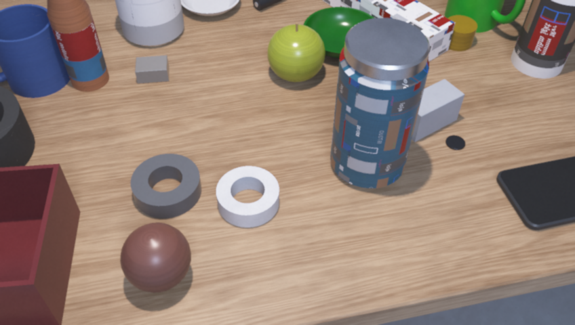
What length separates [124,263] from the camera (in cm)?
45.1

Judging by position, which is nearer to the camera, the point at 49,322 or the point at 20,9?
the point at 49,322

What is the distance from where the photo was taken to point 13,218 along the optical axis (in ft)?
1.72

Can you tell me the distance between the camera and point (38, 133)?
60.2 cm

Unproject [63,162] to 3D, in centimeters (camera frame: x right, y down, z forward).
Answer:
(-22.5, 0.0, 57.6)

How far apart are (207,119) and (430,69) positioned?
0.889 ft

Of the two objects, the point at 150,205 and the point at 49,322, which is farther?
the point at 150,205

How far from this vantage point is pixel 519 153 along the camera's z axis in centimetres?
59.0

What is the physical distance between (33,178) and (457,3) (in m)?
0.53

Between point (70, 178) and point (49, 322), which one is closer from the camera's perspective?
point (49, 322)

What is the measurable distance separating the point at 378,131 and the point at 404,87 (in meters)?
0.05

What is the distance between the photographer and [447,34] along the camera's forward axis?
67.7cm

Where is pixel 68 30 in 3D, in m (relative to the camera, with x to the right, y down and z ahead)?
(-0.223, -0.135, 0.585)

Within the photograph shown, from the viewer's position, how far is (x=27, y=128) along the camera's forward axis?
0.57 m

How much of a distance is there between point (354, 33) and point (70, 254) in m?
0.31

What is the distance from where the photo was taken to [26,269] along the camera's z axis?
1.609ft

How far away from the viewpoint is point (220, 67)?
67.8 centimetres
